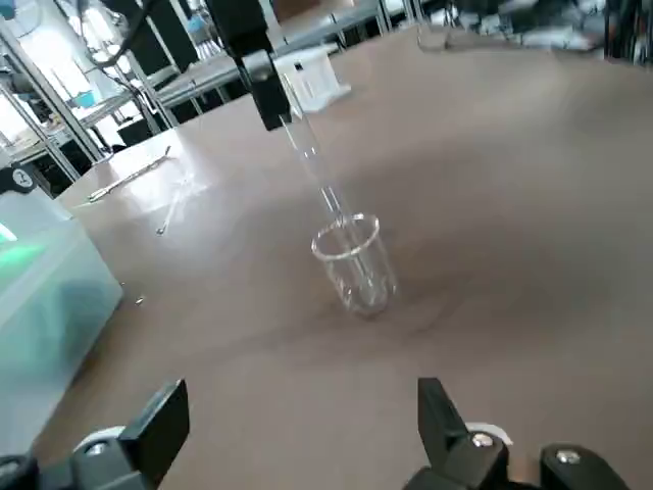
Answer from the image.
The estimated depth of the surface at 275,92 from the camera is 266 mm.
As far as I can tell, the surface at 206,239 is 507 mm from the camera.
The camera is separated from the surface at 446,333 by 251 mm.
The distance between the lens and the surface at 390,92 is 729 mm.
The surface at 341,330 appears at a camera distance of 288 mm.
The surface at 608,266 is at a depth of 244 mm.
The surface at 539,414 sits 191 mm from the camera.
The distance separating the surface at 341,330 and the surface at 446,333 is roughly 76 mm.
